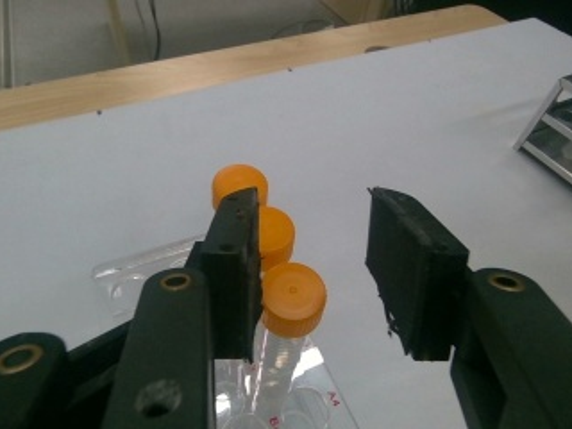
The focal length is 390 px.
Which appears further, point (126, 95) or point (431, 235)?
point (126, 95)

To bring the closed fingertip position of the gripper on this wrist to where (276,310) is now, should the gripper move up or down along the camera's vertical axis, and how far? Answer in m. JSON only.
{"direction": "down", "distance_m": 0.021}

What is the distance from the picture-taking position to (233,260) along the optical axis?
0.07 m

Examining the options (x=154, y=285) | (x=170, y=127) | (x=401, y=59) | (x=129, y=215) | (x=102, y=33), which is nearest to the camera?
(x=154, y=285)

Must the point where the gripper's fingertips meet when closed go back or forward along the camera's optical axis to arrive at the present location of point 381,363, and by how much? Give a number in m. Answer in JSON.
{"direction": "forward", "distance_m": 0.112}

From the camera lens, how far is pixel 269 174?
31.4 centimetres

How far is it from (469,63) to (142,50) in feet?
4.81

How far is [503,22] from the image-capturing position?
0.58 m

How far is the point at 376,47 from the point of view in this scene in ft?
1.66

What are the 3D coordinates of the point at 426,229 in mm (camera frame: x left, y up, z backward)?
(-29, -3, -82)

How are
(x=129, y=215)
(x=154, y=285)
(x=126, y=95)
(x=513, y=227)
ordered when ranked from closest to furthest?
1. (x=154, y=285)
2. (x=129, y=215)
3. (x=513, y=227)
4. (x=126, y=95)

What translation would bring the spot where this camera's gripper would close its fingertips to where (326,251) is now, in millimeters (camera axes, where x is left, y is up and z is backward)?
(-21, -19, -159)

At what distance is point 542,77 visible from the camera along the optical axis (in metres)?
0.45

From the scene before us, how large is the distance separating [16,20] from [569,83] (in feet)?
7.54

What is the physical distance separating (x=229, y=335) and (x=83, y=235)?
224 mm

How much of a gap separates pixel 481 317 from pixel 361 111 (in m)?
0.34

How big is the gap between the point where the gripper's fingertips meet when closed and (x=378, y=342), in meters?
0.15

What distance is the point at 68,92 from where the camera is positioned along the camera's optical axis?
39.5 cm

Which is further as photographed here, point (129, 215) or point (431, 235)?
point (129, 215)

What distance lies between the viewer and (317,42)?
50.5cm

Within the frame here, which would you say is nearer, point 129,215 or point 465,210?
point 129,215

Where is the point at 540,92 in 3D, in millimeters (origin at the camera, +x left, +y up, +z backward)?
(-278, 134, -429)

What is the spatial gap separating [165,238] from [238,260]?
8.10 inches

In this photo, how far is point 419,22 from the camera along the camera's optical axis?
1.856 feet

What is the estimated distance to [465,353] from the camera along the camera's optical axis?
0.243 ft

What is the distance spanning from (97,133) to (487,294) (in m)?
0.34

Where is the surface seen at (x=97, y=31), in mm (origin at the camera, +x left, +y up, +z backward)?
(898, 872, -1799)
